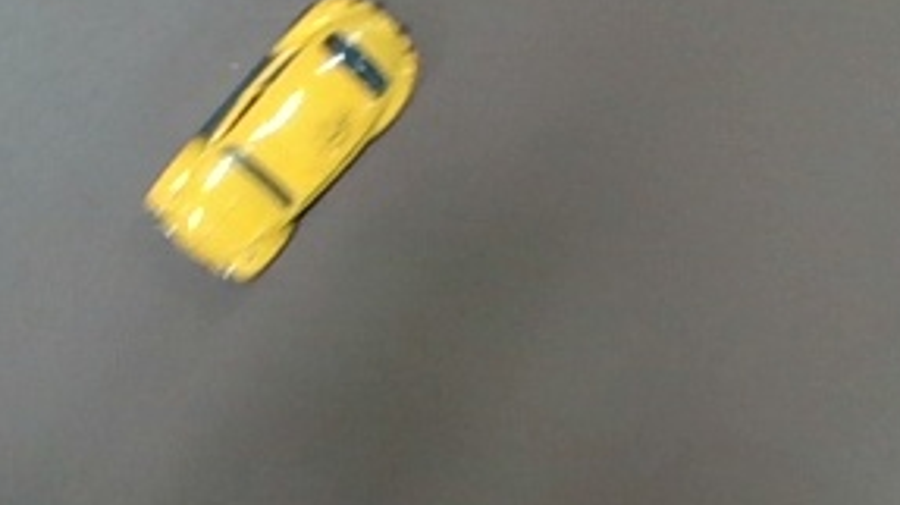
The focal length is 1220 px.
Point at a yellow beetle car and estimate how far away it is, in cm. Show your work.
Position in the image: (337, 76)
Opposite edges: (185, 253), (390, 16)
Size in the image = √((390 - 185)² + (253 - 16)²) = 313 px
Physical size ≈ 10.2 cm
Distance from the camera = focal length · physical size / size in the image = 1220 · 10.2 / 313 = 39.8 cm
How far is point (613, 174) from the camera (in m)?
0.449
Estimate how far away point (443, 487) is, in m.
0.465
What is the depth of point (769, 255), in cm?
47.1
